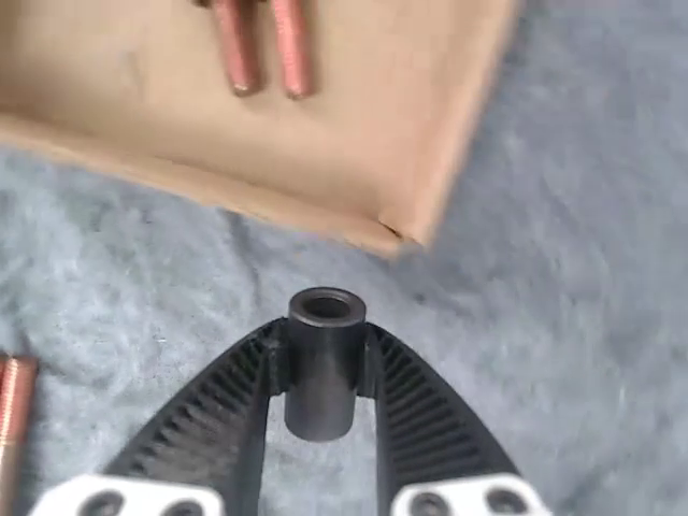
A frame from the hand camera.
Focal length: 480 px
In this picture, how far from the camera is the black sleeve near (324,377)? (in m) Digits only. -> 0.118
In this picture, how far from the camera is the spot at pixel (340,274)? (in m) Digits only. -> 0.171
In this picture, how far from the camera is the spot at pixel (479,189)? (in m) Digits only. -> 0.169
In this picture, how far from the camera is the spot at pixel (262,337)? (in m) Digits only. -> 0.121
